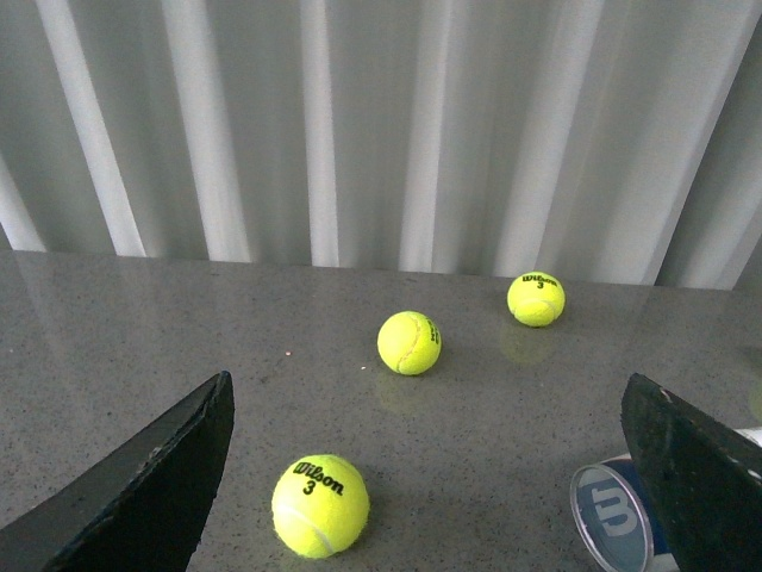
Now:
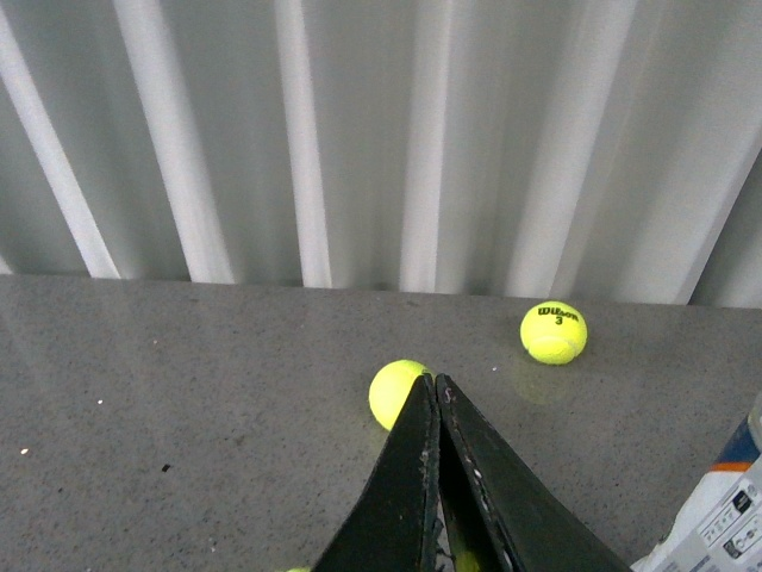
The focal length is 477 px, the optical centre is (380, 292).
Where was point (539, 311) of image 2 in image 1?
[524, 278]
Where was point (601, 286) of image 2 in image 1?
[578, 269]
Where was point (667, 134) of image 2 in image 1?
[629, 130]
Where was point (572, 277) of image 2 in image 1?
[552, 259]
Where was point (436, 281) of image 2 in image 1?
[432, 262]
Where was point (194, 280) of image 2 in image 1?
[213, 259]
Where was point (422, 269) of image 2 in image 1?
[420, 251]
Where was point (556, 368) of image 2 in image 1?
[539, 330]
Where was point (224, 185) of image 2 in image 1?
[246, 170]
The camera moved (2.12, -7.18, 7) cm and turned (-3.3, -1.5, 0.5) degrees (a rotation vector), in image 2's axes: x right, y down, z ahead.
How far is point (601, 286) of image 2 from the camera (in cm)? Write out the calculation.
In image 1: (578, 269)
Lens distortion: small
Without the rotation = (578, 269) rotated by (3.3, 1.5, -0.5) degrees = (593, 239)
Parallax in y = 239 - 286 = -47 px
Pixels from centre = 239 - 292 = -53 px
Depth = (focal length * move down - pixels from centre * move ahead) / parallax = (477 * (-7.18) - (-53) * 7) / (-47) = (-3424.86 - (-371)) / (-47) = -3053.86 / (-47) = 65.0 cm
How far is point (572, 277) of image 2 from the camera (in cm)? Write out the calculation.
In image 1: (552, 259)
Lens distortion: small
Without the rotation = (552, 259) rotated by (3.3, 1.5, -0.5) degrees = (567, 229)
Parallax in y = 229 - 277 = -48 px
Pixels from centre = 229 - 292 = -63 px
Depth = (focal length * move down - pixels from centre * move ahead) / parallax = (477 * (-7.18) - (-63) * 7) / (-48) = (-3424.86 - (-441)) / (-48) = -2983.86 / (-48) = 62.2 cm
